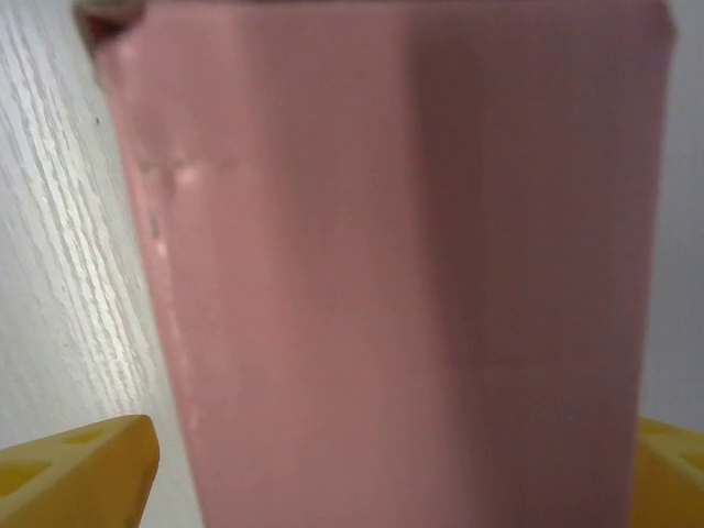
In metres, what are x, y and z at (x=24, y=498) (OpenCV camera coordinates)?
(-0.047, 0.034, 0.061)

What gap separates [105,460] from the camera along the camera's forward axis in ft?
0.252

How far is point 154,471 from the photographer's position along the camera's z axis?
9.4 cm

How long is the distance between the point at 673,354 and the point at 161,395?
178 millimetres

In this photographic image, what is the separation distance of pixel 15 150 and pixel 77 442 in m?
0.085

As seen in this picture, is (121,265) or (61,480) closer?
(61,480)

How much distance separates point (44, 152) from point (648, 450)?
15.4 centimetres

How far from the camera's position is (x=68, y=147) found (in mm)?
116

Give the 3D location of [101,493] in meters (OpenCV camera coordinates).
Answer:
(-0.045, 0.041, 0.076)

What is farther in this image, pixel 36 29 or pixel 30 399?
pixel 30 399

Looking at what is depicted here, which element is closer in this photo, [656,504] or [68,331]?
[656,504]

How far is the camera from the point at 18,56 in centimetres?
11.0

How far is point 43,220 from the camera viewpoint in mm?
120

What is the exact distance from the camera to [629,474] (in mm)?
74

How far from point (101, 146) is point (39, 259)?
0.038 m

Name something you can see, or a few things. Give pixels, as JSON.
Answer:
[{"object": "box", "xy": [396, 264]}]

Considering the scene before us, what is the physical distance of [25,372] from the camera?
13.1 centimetres

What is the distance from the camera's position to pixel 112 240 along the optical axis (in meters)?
0.123
